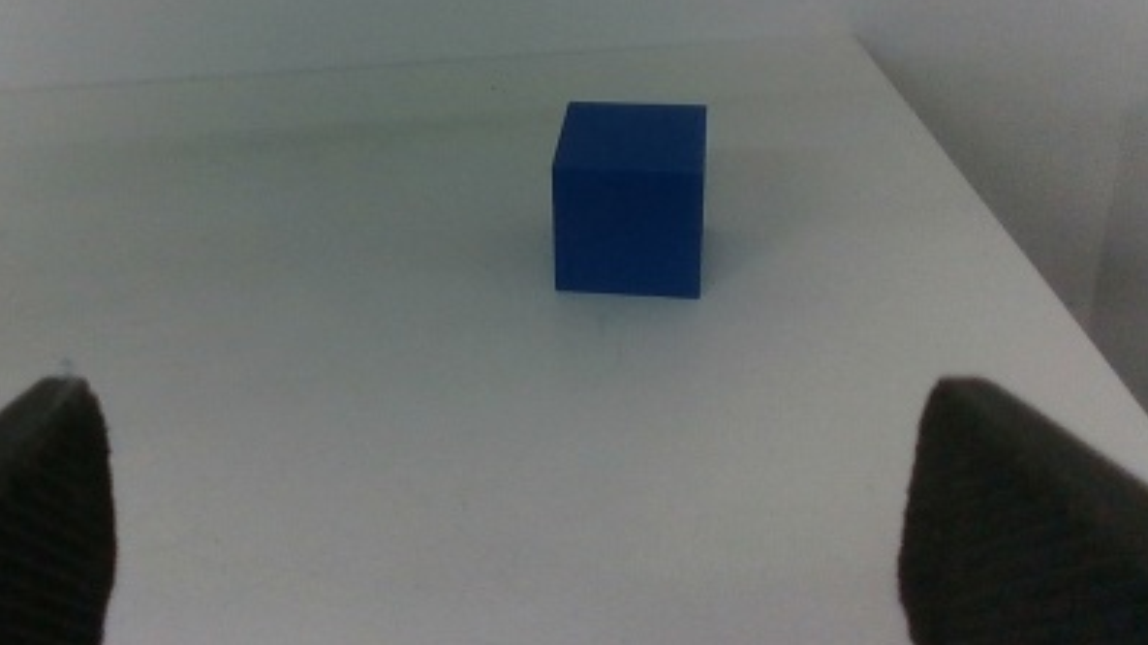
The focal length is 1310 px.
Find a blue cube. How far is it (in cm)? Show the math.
Position in the image: (629, 152)
Endpoints: (624, 292), (631, 106)
Apparent size = √((631 − 624)² + (292 − 106)²) = 186 px
Real size ≈ 6.7 cm
Distance from the camera = focal length × real size ÷ apparent size = 1310 × 6.7 ÷ 186 = 47.2 cm
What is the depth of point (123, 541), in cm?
36.7
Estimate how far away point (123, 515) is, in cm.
37.7
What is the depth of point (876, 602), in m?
0.331
